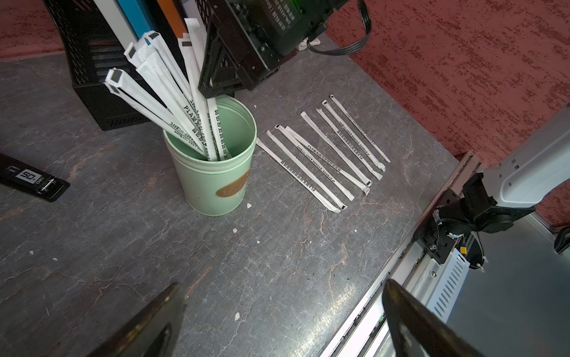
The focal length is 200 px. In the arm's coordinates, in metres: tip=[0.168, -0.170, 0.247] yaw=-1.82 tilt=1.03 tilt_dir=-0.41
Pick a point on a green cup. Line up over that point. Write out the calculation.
Green cup: pixel (213, 185)
Spot straight below the gripper: (241, 299)
Error right in the picture ≈ -0.056 m
Error up in the picture ≈ 0.115 m
Picture right, in the arm's axes = (cos(yaw), sin(yaw)) = (cos(-1.82), sin(-1.82)) = (-0.247, -0.969)
Picture up, in the arm's axes = (-sin(yaw), cos(yaw)) = (0.969, -0.247)
Move = error right × picture right + error up × picture up = -0.056 × (-0.247, -0.969) + 0.115 × (0.969, -0.247) = (0.125, 0.026) m
New position = tip + move = (0.168, -0.170) + (0.125, 0.026) = (0.293, -0.144) m
Length of the move = √(0.125² + 0.026²) = 0.128 m
Lined up to begin with (within 0.02 m)? 0.128 ≥ 0.02, so no
